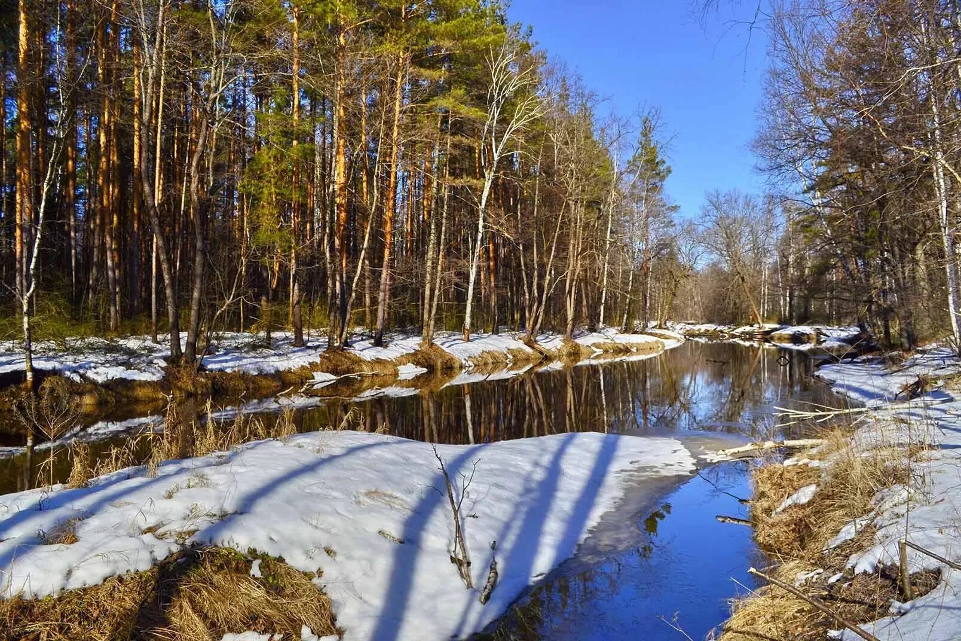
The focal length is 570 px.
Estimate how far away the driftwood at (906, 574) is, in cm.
333.0
